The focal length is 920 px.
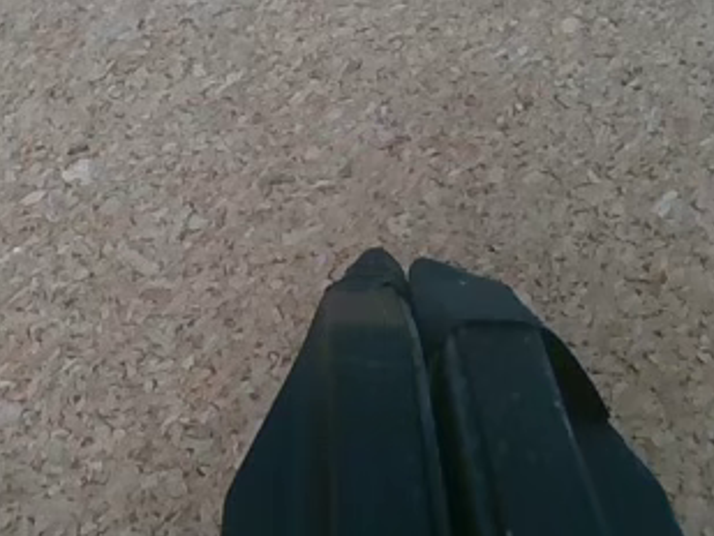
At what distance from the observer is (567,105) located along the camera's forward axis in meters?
0.125

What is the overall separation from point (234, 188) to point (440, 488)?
6.2 cm

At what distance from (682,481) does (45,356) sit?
71 millimetres

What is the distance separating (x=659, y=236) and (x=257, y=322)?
5.0 centimetres

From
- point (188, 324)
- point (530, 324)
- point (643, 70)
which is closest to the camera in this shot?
point (530, 324)

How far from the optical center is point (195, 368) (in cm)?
10.3

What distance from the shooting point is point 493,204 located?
0.378 feet

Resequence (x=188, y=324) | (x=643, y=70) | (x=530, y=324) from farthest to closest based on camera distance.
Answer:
(x=643, y=70), (x=188, y=324), (x=530, y=324)

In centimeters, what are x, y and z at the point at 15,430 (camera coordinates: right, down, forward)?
(-3.8, 1.8, 9.9)

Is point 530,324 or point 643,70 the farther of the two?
point 643,70

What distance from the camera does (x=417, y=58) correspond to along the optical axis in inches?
5.20

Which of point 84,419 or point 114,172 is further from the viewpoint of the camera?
point 114,172

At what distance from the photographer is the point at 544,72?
0.424 ft

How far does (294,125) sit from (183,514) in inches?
2.18

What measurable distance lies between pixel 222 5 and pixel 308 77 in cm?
2.3

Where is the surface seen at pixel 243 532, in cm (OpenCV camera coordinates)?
(-0.9, 2.0, 7.1)

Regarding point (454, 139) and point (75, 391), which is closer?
point (75, 391)

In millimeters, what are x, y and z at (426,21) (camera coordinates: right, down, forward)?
(10, -38, 137)

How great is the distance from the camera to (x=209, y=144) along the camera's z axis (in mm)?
124

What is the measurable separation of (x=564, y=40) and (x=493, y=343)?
6.8cm

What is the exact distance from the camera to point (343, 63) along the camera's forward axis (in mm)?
132

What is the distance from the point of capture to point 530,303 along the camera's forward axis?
10.7cm

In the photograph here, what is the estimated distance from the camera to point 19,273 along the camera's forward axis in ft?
0.367
